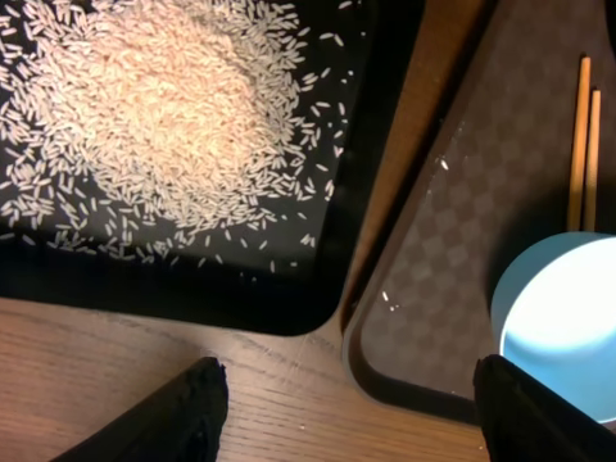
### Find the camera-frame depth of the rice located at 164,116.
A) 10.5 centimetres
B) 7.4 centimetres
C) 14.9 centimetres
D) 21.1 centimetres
D)

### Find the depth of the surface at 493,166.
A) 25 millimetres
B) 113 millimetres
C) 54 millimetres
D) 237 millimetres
D)

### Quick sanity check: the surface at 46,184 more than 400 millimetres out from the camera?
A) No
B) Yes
A)

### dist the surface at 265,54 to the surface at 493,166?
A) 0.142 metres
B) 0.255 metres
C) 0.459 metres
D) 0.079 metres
A)

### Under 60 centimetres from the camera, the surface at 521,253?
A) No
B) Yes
B)

